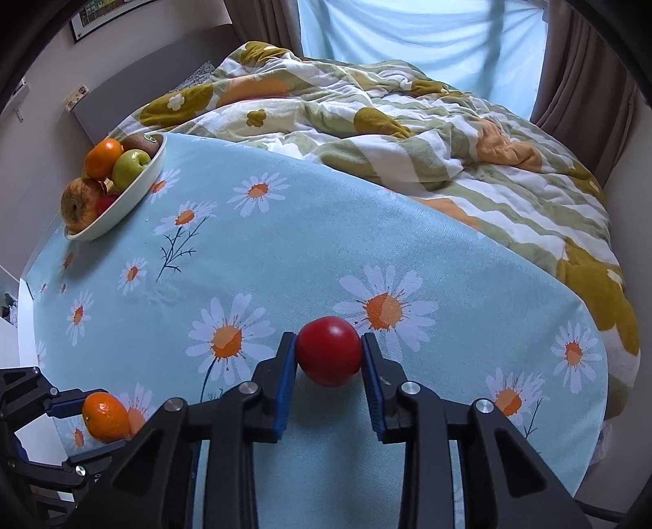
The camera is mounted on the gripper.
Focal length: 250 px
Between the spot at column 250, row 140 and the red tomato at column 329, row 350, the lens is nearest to the red tomato at column 329, row 350.
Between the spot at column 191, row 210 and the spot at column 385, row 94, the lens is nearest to the spot at column 191, row 210.
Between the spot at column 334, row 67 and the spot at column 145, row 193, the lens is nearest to the spot at column 145, row 193.
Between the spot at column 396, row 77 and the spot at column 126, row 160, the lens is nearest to the spot at column 126, row 160.
